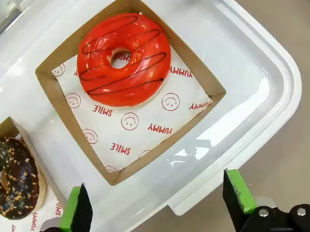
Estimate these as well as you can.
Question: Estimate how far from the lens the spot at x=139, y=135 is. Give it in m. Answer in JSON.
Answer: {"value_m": 0.242}

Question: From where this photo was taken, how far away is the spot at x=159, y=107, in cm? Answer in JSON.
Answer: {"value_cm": 24.2}

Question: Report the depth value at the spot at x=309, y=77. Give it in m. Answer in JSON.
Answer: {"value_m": 0.232}

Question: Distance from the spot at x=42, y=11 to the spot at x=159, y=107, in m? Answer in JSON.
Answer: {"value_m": 0.199}

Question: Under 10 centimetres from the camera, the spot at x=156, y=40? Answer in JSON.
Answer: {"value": false}

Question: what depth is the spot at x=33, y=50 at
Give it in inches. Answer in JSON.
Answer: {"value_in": 10.8}

